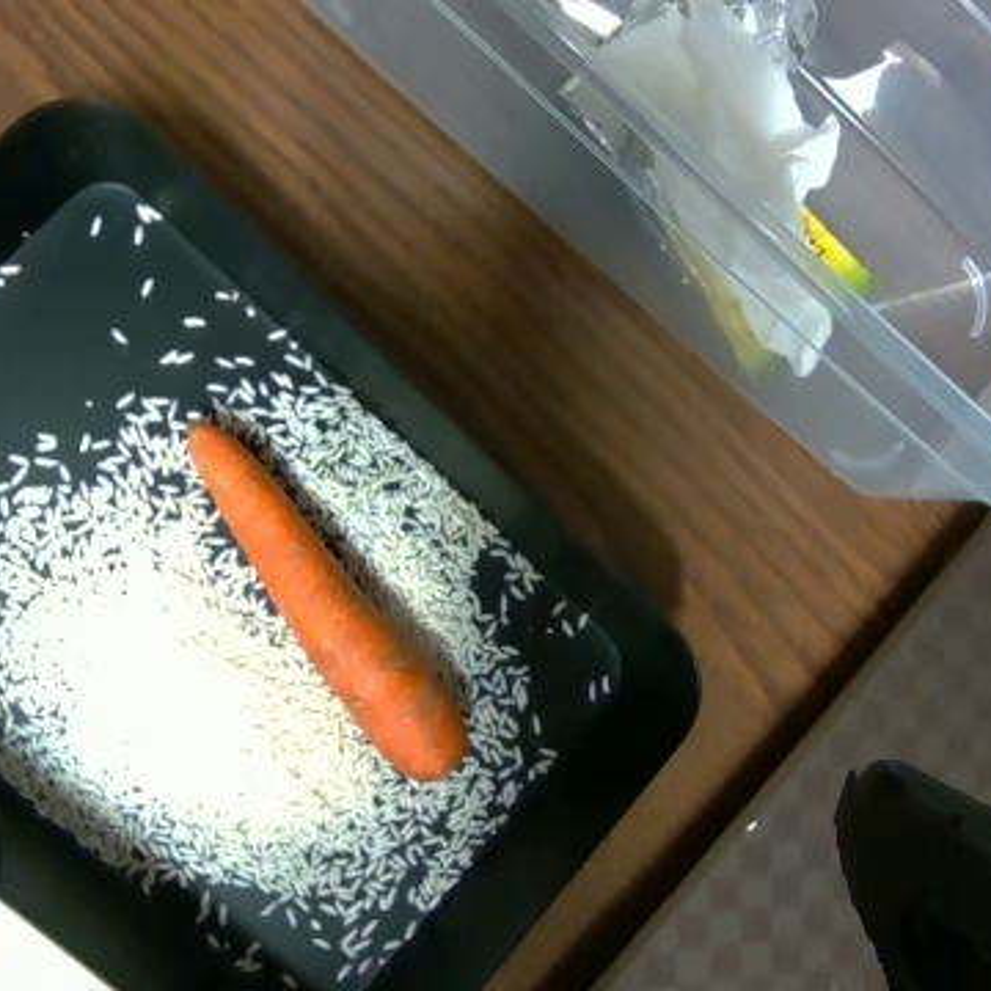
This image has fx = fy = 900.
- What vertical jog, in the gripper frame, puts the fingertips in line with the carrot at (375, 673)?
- down 9.8 centimeters
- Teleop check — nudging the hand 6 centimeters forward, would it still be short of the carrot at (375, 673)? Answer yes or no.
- yes
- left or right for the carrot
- left
